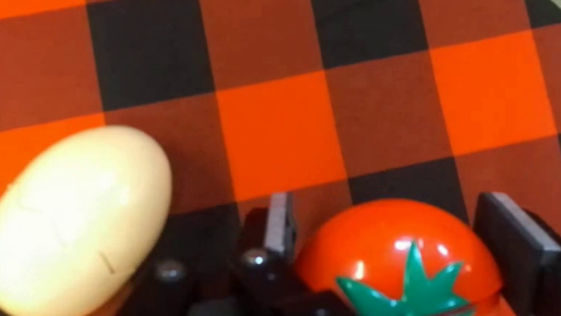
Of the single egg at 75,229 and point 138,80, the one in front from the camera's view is the single egg at 75,229.
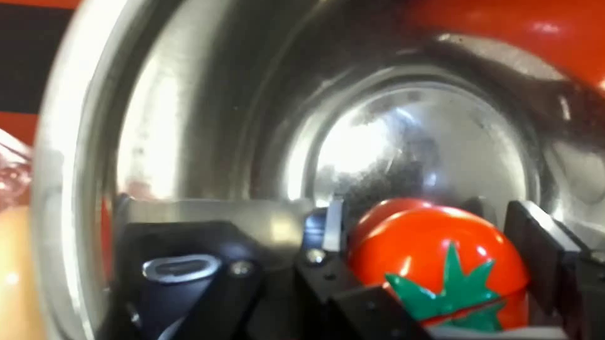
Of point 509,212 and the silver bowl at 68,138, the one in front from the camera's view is the silver bowl at 68,138.
